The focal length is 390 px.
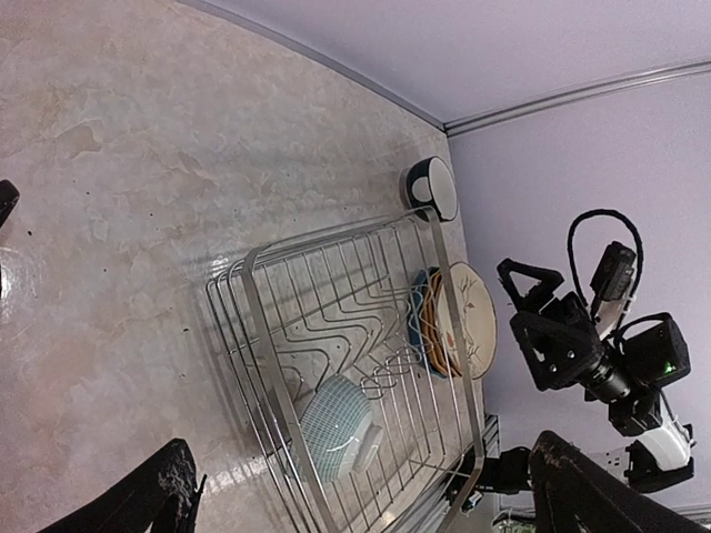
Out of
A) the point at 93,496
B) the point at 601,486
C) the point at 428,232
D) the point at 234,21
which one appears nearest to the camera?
the point at 601,486

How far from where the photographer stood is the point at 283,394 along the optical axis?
0.878ft

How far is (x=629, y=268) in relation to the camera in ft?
1.04

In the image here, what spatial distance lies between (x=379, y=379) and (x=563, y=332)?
0.28m

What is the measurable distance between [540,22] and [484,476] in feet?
2.76

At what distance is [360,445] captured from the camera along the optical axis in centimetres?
31.3

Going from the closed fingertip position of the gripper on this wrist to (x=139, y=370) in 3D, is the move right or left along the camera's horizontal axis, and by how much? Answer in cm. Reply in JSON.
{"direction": "left", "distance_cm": 17.9}

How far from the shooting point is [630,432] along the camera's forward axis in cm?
36.9

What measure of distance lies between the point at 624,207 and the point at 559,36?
400 mm

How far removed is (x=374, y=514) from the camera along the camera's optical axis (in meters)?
0.48

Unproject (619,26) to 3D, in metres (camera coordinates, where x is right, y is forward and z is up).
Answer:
(0.455, 0.481, 0.418)

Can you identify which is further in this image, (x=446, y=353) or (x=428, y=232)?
(x=428, y=232)

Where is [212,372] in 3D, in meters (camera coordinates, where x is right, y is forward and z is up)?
(-0.132, 0.336, -0.096)

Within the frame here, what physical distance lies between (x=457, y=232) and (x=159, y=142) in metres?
0.66

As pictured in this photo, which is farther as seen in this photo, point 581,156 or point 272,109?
point 581,156

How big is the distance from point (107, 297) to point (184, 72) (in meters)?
0.24

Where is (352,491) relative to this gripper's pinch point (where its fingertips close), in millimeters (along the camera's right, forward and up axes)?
(-6, 362, -242)

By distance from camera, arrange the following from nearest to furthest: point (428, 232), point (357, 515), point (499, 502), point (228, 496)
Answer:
1. point (228, 496)
2. point (357, 515)
3. point (428, 232)
4. point (499, 502)

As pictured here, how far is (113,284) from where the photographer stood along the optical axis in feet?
0.90

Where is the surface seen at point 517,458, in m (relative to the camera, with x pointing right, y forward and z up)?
(0.312, 0.659, -0.371)

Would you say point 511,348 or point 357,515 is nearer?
point 357,515

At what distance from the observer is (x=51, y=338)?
0.23 meters

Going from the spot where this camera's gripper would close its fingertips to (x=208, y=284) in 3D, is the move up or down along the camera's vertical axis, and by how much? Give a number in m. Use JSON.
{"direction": "up", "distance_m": 0.035}

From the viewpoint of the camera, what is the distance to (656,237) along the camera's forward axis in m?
0.67

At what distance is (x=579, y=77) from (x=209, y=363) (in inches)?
34.07

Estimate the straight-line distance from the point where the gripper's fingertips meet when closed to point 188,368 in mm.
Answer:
271

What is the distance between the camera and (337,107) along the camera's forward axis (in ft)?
1.80
